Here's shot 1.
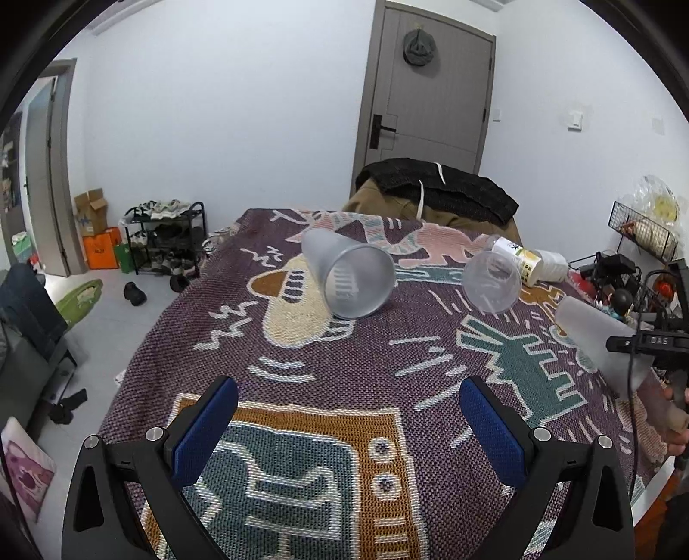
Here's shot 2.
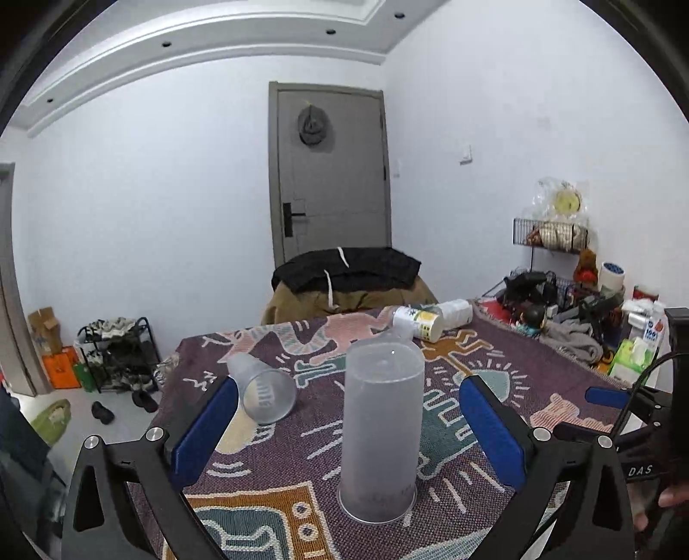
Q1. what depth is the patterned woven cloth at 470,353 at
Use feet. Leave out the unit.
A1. 1.6

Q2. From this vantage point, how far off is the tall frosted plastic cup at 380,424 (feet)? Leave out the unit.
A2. 0.5

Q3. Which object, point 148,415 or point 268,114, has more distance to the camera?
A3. point 268,114

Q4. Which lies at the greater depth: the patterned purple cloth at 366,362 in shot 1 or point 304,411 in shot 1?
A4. patterned purple cloth at 366,362 in shot 1

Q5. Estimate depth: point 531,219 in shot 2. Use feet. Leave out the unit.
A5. 2.4

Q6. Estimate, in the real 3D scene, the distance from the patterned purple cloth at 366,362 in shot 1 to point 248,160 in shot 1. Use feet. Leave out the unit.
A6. 5.5

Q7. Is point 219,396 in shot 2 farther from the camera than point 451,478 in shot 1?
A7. Nope

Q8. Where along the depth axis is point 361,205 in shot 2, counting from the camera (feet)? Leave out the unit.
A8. 6.0

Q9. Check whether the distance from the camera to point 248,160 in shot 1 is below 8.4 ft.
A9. Yep

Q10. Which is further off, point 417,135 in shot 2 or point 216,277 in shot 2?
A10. point 216,277 in shot 2

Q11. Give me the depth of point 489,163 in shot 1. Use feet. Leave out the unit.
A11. 4.6

